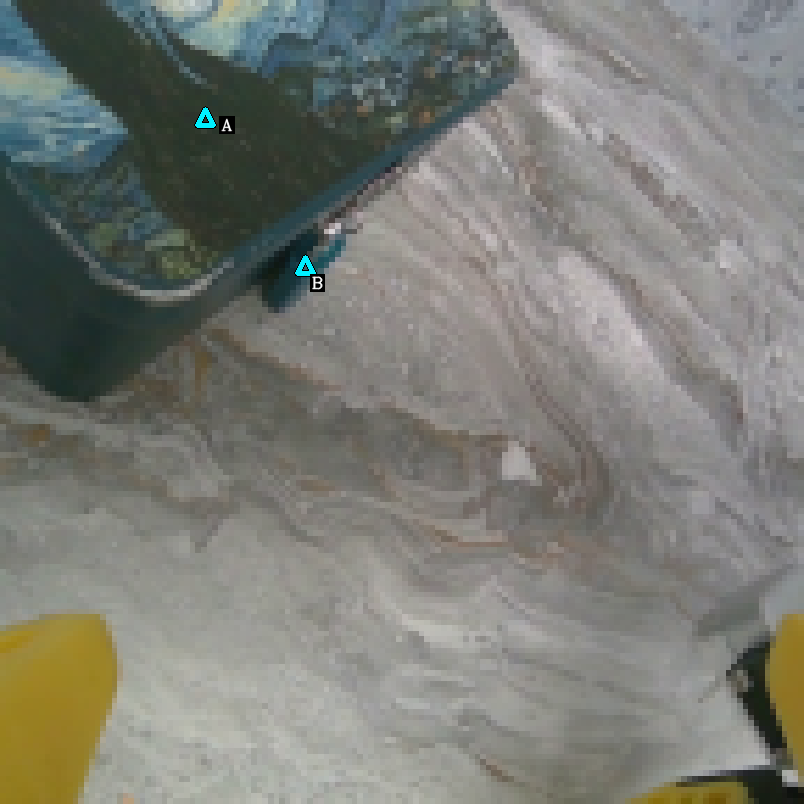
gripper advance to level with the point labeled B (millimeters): 134
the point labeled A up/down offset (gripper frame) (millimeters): up by 66
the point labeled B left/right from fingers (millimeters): left by 42
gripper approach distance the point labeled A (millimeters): 83
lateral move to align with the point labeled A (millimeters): left by 50
